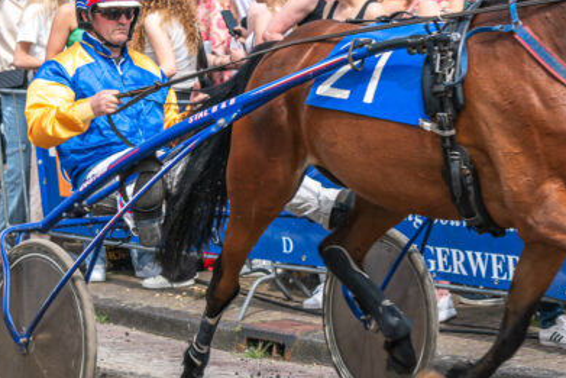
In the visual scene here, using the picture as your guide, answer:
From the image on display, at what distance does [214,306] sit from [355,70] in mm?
1452

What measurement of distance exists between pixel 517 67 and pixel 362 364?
6.19 feet

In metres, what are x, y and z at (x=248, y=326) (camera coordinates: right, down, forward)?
(-0.20, 0.79, 8.49)

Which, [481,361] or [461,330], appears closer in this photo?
[481,361]

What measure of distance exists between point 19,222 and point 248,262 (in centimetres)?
199

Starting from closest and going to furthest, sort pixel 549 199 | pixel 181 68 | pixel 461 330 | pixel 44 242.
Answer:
1. pixel 549 199
2. pixel 44 242
3. pixel 461 330
4. pixel 181 68

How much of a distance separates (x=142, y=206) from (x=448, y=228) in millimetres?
1941

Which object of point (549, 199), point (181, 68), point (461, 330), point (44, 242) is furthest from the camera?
point (181, 68)

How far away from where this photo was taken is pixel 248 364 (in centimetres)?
794

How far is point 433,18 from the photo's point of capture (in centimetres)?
577

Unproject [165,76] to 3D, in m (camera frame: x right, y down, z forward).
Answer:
(-0.64, -0.62, 8.07)

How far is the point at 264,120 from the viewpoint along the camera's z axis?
21.4 ft

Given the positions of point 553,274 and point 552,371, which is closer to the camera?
point 553,274

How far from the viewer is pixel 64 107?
6744 mm

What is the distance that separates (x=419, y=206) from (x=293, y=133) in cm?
83

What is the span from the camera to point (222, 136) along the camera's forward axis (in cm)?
695

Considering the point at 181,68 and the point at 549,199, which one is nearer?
the point at 549,199

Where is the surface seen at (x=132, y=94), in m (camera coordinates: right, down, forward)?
(-0.67, -0.42, 6.58)

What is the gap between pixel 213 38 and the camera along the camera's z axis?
11.3m

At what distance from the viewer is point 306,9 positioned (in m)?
9.40

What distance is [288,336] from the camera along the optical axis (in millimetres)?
8219

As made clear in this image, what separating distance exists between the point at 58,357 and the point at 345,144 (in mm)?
1507

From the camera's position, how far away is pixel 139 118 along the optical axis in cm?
720
